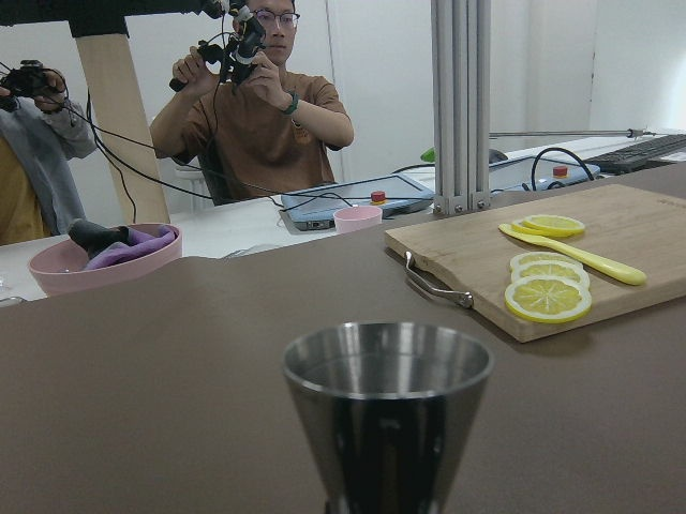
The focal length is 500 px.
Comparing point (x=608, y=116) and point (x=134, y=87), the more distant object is point (x=608, y=116).
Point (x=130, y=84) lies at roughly 40 inches from the camera.
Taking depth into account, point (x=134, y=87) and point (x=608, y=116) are 83 inches apart.
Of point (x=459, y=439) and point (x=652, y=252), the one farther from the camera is point (x=652, y=252).
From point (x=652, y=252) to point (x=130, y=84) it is 38 inches.
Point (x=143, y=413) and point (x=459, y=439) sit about 9 inches from each other.
